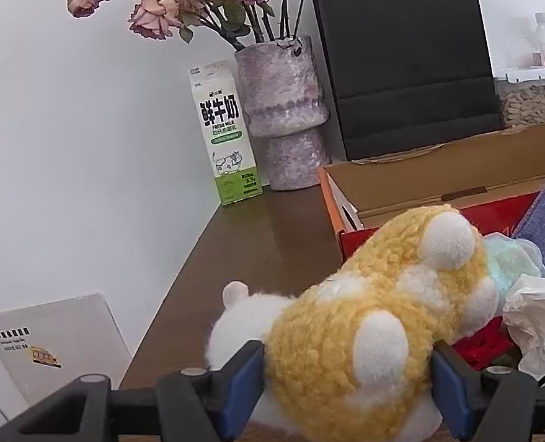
Question: Estimate how far from the lens the brown wooden table at (240, 268) is. A rough figure will do.
Answer: 0.50 meters from the camera.

Question: Out of point (178, 424) and point (124, 143), which is closer in?
Answer: Should be point (178, 424).

Question: What depth does the camera see point (405, 32) at? A rough figure will do.
Answer: Roughly 0.65 meters.

Question: Tell me how far it is between point (260, 130) and point (485, 337). A rough figure will do.
Answer: Somewhere around 0.55 meters.

Question: Point (485, 337) is how far from the camera? A rough figure will do.
Answer: Roughly 0.23 meters.

